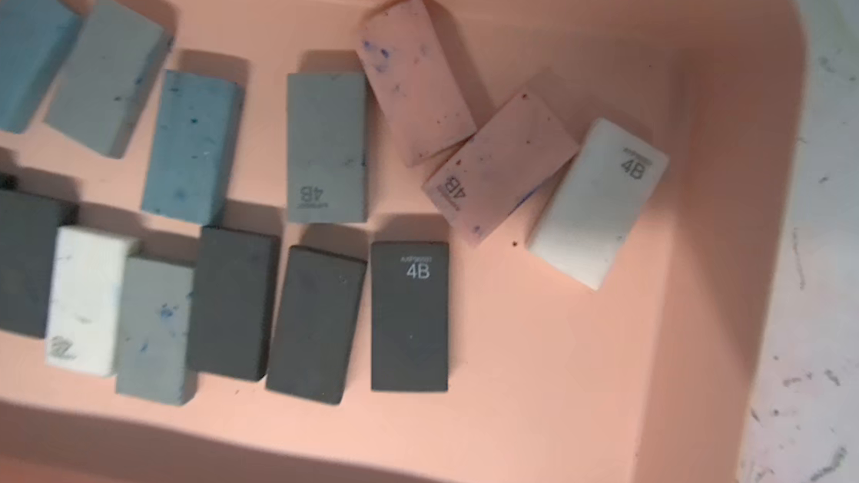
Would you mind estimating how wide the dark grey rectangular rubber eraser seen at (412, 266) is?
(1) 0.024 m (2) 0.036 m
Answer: 1
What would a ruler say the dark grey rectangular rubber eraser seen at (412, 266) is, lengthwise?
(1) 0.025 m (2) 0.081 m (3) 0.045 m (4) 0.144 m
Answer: 3
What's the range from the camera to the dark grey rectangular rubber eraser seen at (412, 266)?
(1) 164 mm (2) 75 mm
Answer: 1
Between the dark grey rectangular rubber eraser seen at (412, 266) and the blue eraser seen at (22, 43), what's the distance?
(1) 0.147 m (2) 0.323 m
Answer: 1
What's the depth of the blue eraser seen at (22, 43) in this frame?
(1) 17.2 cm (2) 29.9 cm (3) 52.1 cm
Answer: 1
